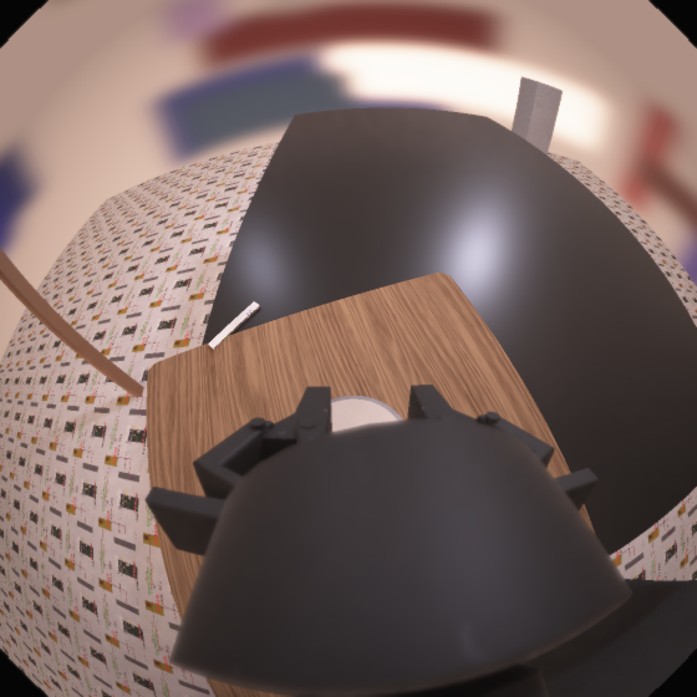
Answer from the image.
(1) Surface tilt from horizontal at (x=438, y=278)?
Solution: about 1 degree
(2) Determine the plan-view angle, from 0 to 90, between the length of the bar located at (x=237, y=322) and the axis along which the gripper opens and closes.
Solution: about 51 degrees
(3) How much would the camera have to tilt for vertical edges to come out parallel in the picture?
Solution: about 58 degrees
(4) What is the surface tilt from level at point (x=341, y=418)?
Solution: about 0 degrees
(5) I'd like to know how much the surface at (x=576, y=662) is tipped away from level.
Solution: about 90 degrees
